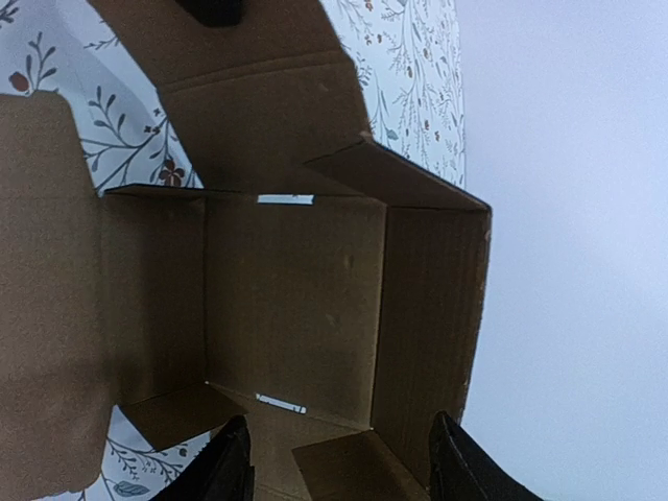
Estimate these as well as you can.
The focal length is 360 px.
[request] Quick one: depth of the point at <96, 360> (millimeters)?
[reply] 137 mm
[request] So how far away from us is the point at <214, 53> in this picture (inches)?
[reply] 4.2 in
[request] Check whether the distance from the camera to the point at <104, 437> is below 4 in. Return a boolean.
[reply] false
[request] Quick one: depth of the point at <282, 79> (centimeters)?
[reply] 10.9 cm
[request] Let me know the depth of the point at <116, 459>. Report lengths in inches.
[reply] 5.6 in
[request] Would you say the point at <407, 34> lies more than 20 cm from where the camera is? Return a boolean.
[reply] true
